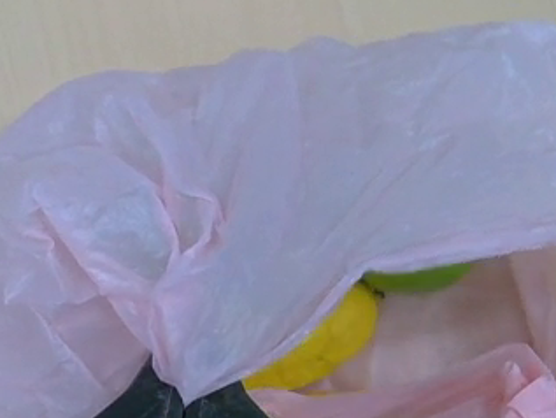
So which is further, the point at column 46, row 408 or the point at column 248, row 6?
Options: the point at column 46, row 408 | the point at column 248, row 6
the point at column 248, row 6
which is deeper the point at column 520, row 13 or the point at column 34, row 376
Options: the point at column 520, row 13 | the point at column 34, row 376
the point at column 520, row 13
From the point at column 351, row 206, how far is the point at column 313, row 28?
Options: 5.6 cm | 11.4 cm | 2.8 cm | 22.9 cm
22.9 cm
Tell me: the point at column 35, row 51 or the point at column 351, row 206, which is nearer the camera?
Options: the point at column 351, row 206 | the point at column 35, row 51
the point at column 351, row 206
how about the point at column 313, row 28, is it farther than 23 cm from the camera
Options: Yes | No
Yes
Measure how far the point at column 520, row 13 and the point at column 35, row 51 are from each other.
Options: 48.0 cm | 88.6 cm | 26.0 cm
26.0 cm
